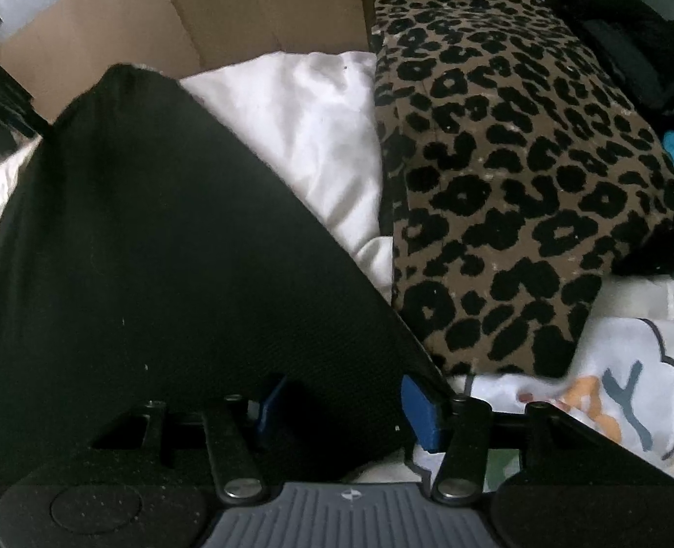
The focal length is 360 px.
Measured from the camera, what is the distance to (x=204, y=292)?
0.606 ft

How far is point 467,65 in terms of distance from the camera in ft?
0.63

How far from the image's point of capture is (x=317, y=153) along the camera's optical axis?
250mm

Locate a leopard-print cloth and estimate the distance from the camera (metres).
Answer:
(503, 185), 0.178 metres

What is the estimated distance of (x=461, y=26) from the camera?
215 mm

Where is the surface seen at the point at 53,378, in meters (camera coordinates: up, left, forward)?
(-0.062, 0.180, 0.170)

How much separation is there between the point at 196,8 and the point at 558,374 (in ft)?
1.73

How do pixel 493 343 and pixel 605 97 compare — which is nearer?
pixel 493 343

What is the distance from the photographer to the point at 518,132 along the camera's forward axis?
17.3 centimetres

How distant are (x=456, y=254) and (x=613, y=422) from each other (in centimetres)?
12.6

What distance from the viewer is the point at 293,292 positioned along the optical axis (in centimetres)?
17.1

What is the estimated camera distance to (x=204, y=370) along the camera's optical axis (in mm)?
165

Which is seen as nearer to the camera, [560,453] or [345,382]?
[560,453]

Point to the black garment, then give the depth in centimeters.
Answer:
[161, 258], 19.9 centimeters

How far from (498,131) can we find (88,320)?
0.880 feet

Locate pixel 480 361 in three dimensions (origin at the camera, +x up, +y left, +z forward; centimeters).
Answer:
(-4.0, -6.6, 15.6)

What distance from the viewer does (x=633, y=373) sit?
142 mm

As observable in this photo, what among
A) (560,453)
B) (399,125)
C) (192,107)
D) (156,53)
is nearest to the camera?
(560,453)

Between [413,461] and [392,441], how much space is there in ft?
0.04
